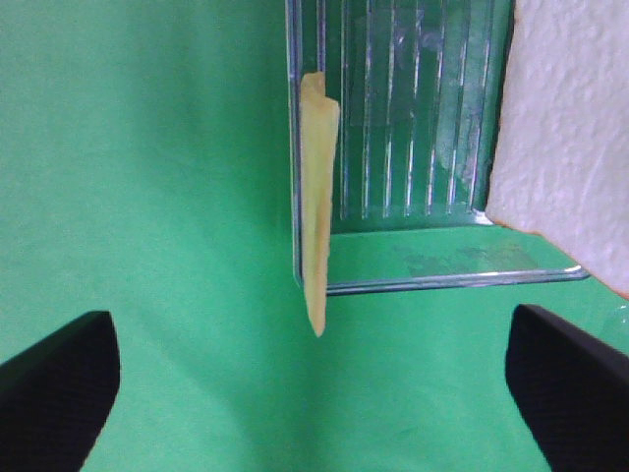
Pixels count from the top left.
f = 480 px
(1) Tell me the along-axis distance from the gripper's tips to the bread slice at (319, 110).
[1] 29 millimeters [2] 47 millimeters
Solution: 2
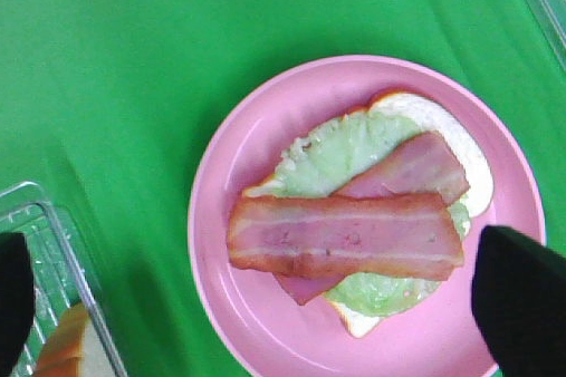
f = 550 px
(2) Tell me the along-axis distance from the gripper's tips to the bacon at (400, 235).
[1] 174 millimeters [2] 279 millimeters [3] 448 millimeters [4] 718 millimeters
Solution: 1
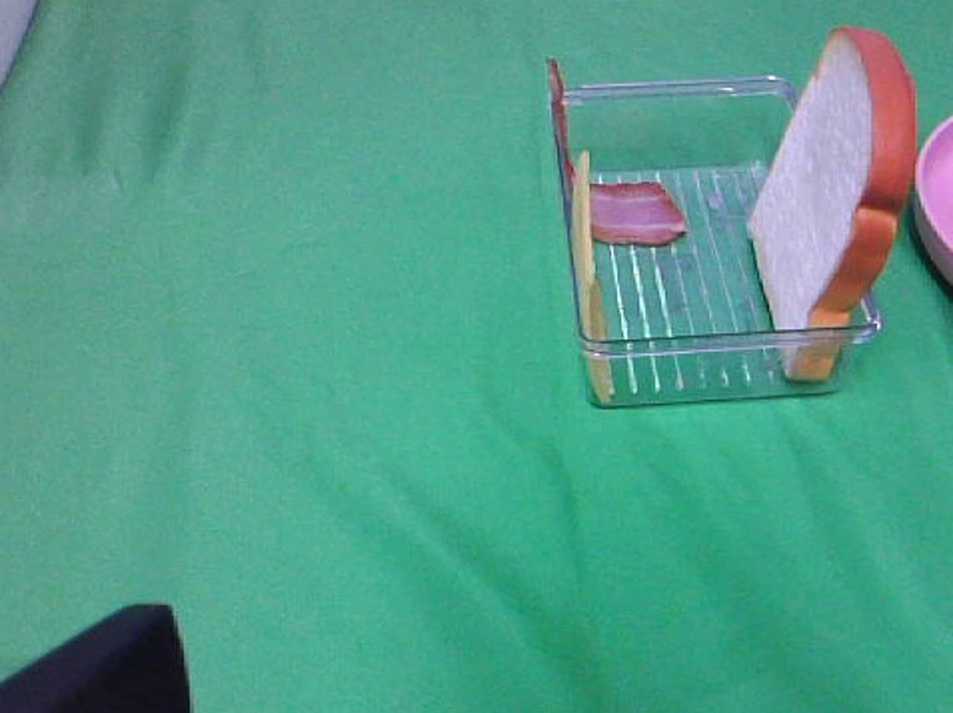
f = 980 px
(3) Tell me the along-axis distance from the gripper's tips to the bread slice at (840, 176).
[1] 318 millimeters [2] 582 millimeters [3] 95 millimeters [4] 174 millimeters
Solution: 1
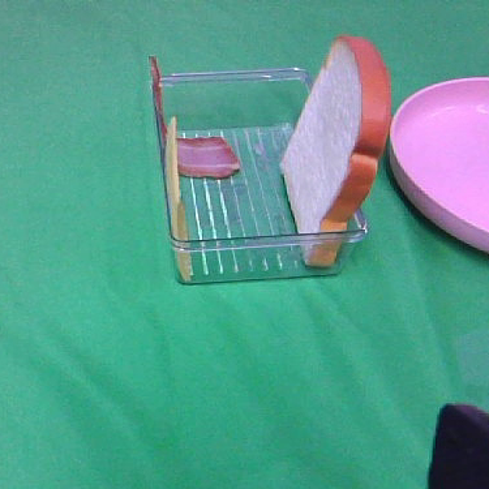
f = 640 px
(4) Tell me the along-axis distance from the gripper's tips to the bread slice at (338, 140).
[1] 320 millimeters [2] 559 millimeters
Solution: 1
